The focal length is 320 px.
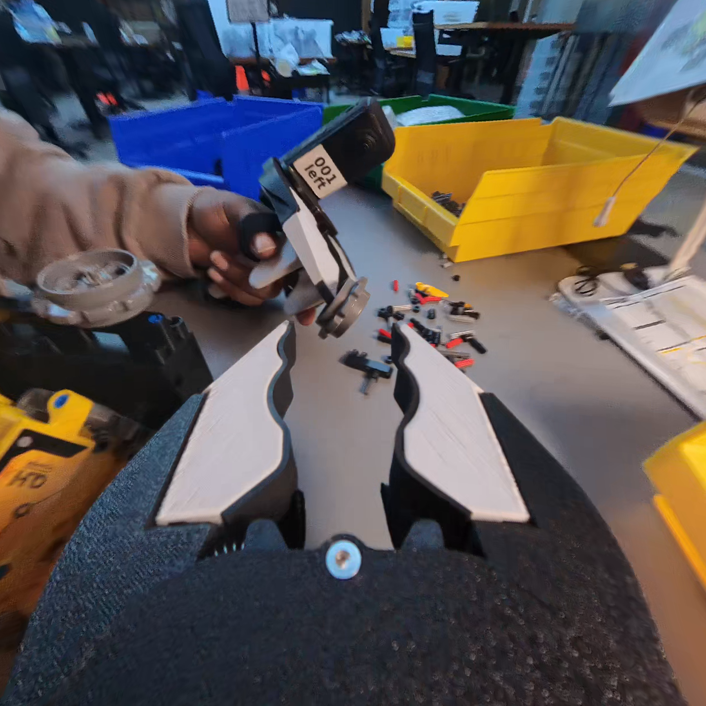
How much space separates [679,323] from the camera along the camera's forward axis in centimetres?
28.4

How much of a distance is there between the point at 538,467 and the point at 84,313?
5.52 inches

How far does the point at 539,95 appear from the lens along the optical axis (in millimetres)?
4730

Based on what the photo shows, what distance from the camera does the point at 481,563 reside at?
0.05 m

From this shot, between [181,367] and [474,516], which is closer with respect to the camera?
[474,516]

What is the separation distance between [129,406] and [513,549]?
0.16 m

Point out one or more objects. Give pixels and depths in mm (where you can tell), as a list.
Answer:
- yellow bin (521, 182): 320 mm
- grey ring (93, 280)
- blue bin (215, 133)
- green bin (439, 105)

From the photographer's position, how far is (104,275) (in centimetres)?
11.5

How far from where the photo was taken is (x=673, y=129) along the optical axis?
0.24m

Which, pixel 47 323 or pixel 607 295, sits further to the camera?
pixel 607 295

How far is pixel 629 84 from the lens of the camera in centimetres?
26.4

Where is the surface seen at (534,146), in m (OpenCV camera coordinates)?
(0.289, -0.331, 0.515)

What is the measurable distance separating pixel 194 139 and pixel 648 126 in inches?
204.96

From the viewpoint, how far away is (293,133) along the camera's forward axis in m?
0.51

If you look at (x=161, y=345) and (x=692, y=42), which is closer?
(x=161, y=345)

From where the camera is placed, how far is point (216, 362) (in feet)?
0.84

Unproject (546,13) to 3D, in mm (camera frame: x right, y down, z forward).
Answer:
(2605, -4604, 4373)

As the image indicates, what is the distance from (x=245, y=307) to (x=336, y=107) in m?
0.47
